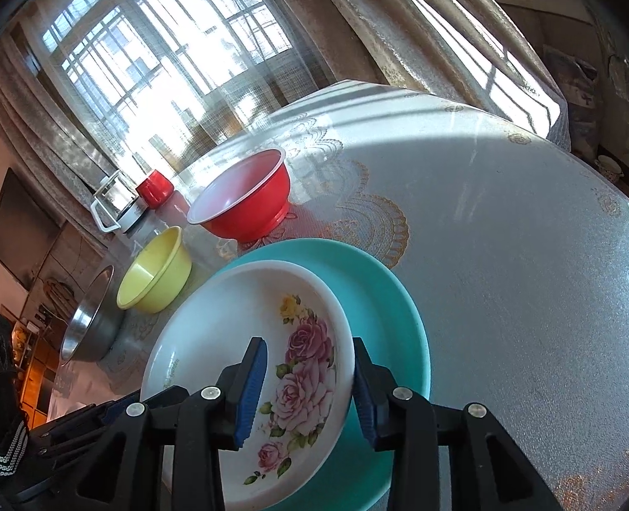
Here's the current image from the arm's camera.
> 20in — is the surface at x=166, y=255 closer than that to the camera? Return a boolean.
true
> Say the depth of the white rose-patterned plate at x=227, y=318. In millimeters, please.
171mm
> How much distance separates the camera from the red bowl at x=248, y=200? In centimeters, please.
20.4cm
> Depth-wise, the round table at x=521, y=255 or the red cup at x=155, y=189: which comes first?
the round table
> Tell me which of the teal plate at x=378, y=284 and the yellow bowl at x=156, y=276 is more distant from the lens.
the yellow bowl
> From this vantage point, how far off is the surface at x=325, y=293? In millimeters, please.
126mm
